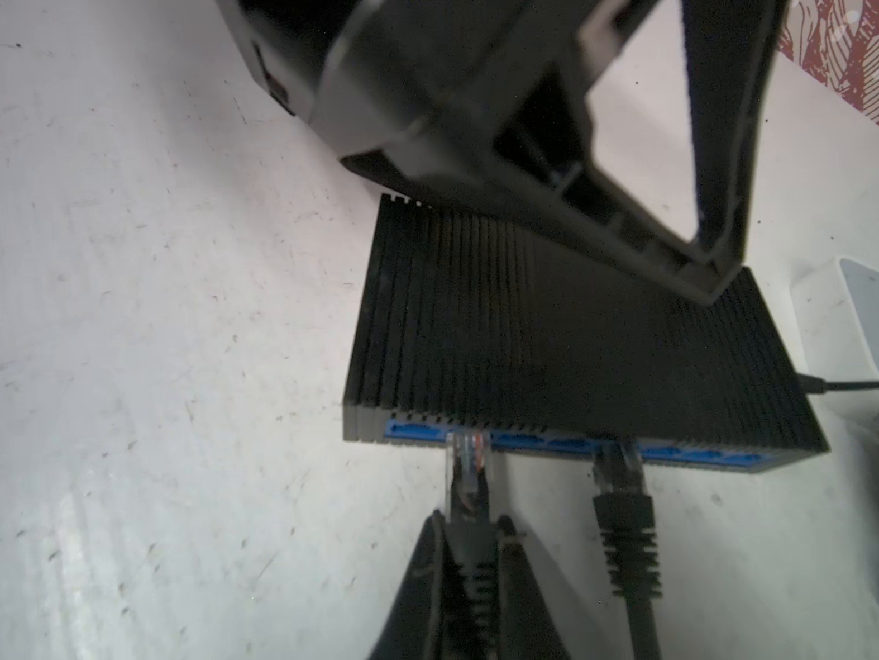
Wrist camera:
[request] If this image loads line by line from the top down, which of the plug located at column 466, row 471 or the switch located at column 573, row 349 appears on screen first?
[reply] the switch
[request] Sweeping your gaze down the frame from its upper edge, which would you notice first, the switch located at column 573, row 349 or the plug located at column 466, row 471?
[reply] the switch
